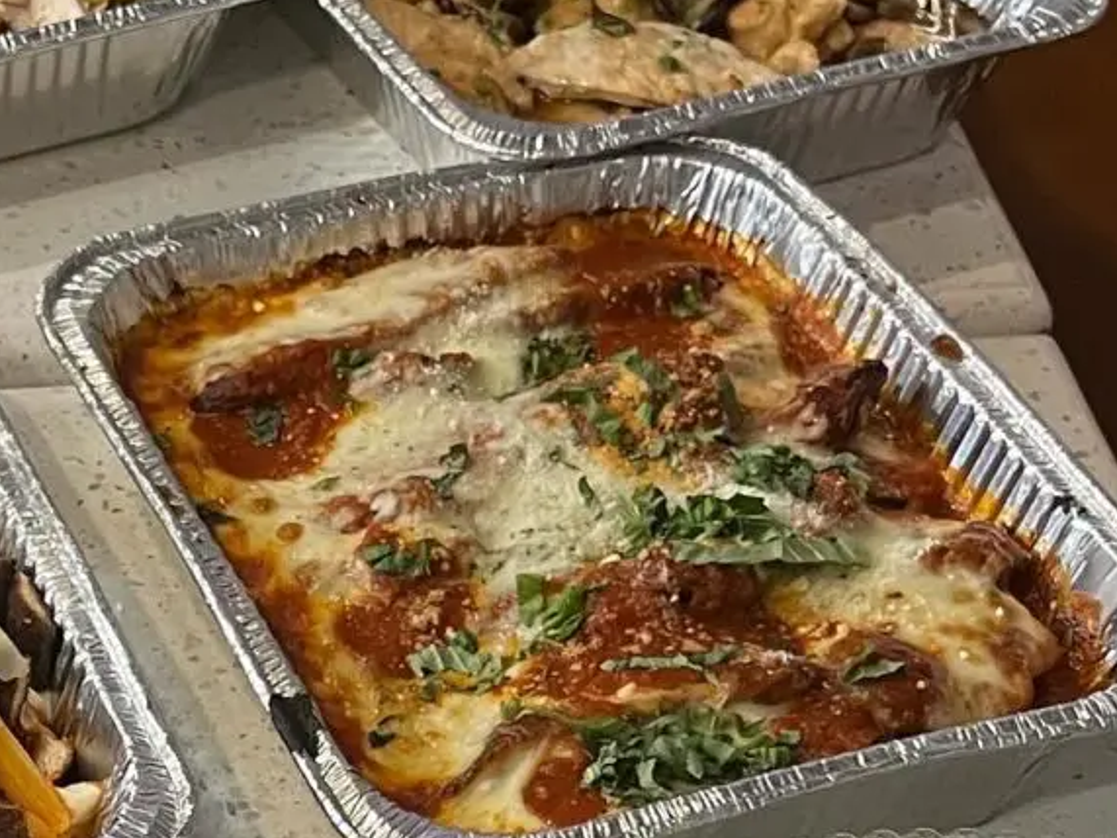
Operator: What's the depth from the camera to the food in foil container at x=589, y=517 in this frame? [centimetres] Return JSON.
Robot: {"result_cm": 118.6}
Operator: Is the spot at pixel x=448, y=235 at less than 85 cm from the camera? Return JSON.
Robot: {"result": false}
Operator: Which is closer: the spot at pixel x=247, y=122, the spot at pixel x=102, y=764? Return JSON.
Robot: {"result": "spot at pixel x=102, y=764"}
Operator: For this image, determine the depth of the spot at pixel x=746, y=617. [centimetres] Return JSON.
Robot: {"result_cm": 115.2}
